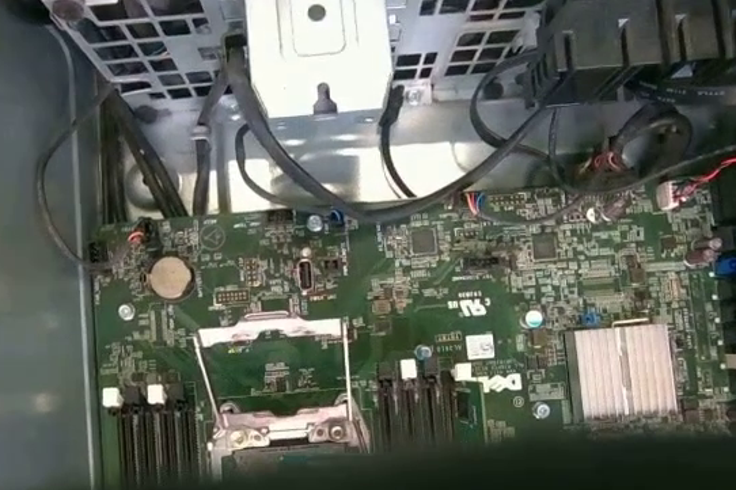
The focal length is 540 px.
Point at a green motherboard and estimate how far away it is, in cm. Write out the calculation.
Pixel: (265, 338)
Edge pixels: (96, 358), (716, 300)
Span in the image = √((716 - 96)² + (358 - 300)²) = 623 px
Actual span ≈ 30.0 cm
Distance from the camera = focal length × actual span / span in the image = 540 × 30.0 / 623 = 26.0 cm
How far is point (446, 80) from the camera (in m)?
0.274
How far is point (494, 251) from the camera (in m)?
0.260
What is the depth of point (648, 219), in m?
0.260
